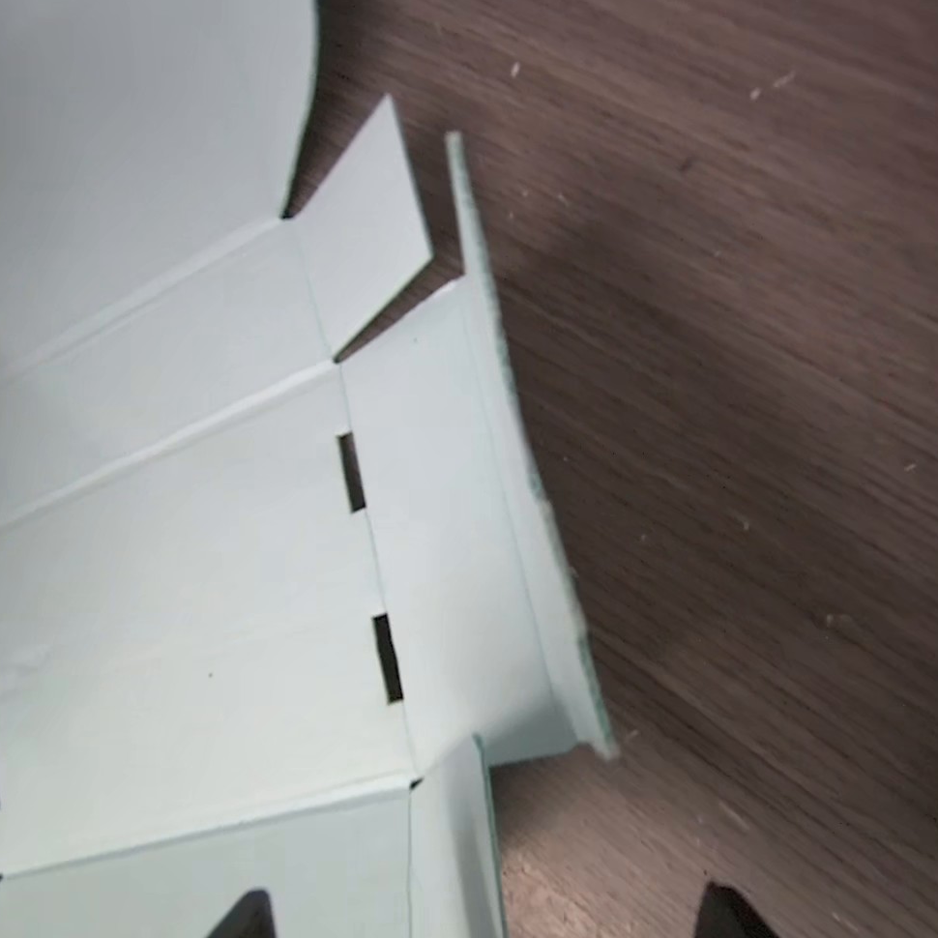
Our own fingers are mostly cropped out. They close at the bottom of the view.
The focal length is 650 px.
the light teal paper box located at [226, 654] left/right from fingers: left 7.6 centimeters
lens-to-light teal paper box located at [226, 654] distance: 17.8 centimeters
